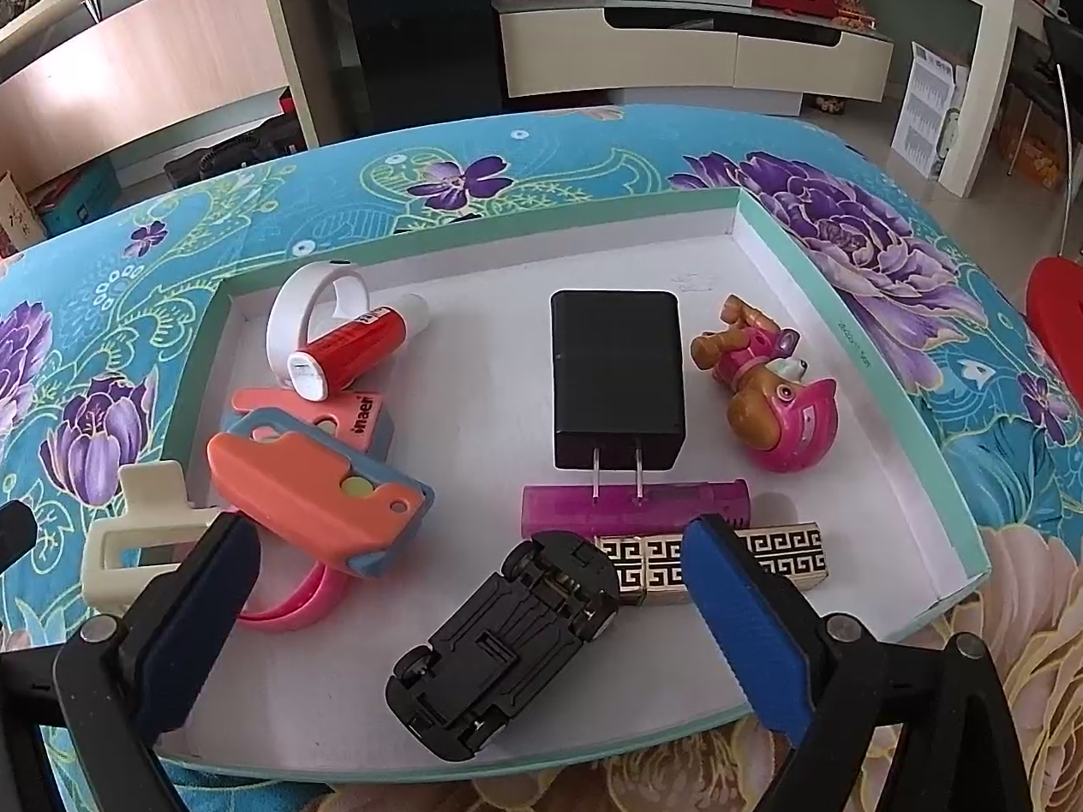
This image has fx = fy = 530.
**Question:** I'm curious how long the black plug charger at column 619, row 343 is.
a: 86 millimetres
b: 56 millimetres
c: 134 millimetres
**Answer:** b

